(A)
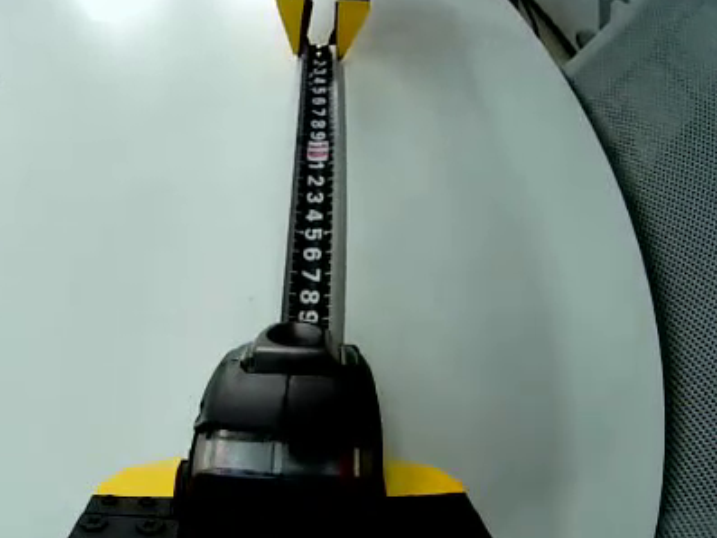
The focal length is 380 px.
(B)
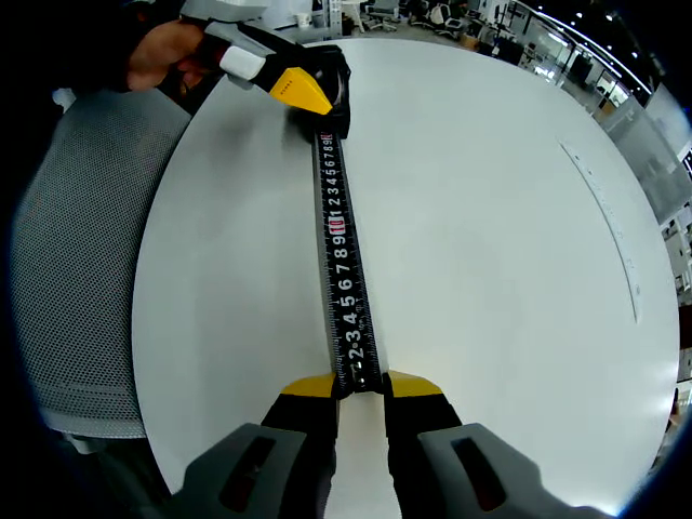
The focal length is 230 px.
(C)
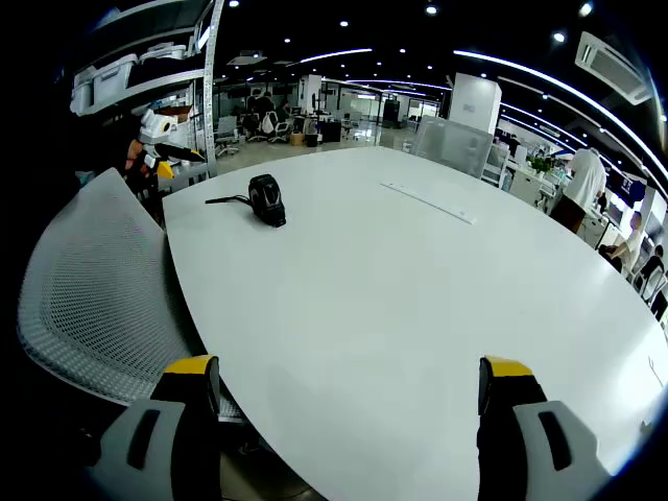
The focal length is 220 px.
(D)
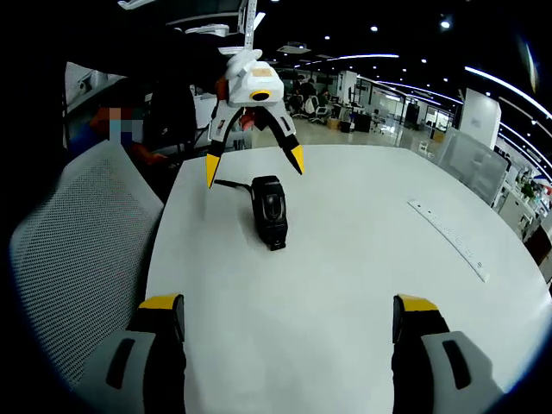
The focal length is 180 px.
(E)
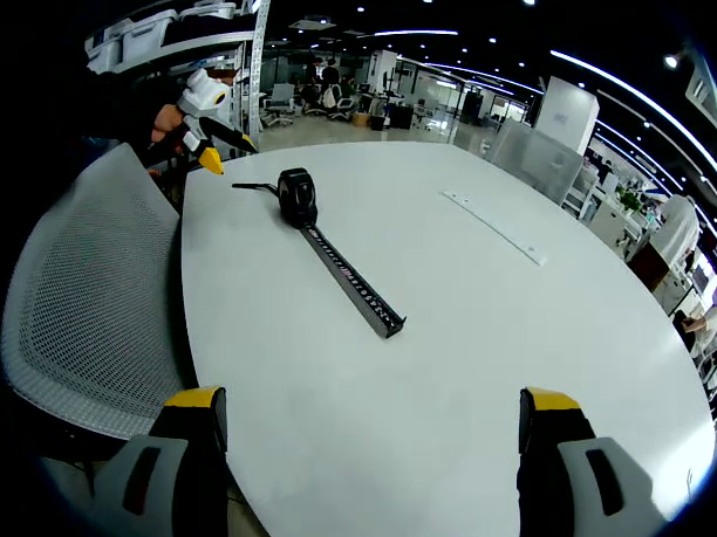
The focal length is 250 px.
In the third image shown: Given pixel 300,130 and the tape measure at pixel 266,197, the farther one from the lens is pixel 300,130.
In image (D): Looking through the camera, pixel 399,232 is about 31 cm away.
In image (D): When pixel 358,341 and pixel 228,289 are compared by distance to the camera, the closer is pixel 358,341.
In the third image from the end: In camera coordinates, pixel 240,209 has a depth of 47 cm.
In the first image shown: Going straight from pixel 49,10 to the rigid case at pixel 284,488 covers 64 cm.
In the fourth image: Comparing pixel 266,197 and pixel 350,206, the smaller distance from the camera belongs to pixel 266,197.
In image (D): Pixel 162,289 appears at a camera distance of 20 cm.
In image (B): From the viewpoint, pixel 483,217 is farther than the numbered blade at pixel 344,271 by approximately 3 cm.
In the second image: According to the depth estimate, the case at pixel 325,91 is 14 cm from the camera.
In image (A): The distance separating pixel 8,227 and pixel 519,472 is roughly 32 cm.
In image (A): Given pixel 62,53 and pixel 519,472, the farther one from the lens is pixel 62,53.
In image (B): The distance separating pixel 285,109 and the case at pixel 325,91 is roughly 10 cm.
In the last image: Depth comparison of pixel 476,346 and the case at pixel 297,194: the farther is the case at pixel 297,194.
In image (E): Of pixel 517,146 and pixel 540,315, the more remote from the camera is pixel 517,146.
